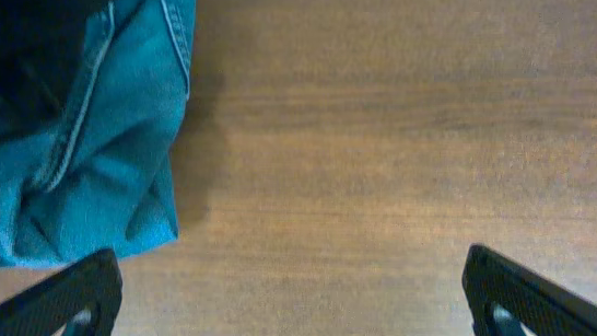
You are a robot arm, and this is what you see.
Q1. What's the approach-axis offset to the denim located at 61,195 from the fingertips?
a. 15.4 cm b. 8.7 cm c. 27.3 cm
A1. b

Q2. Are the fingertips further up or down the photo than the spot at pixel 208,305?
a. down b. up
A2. b

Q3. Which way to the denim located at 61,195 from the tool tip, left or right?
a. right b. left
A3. b

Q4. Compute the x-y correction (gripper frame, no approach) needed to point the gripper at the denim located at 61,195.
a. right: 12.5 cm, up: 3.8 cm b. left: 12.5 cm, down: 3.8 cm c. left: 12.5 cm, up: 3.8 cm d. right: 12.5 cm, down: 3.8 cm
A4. b

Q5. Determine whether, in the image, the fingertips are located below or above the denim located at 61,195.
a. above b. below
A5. b

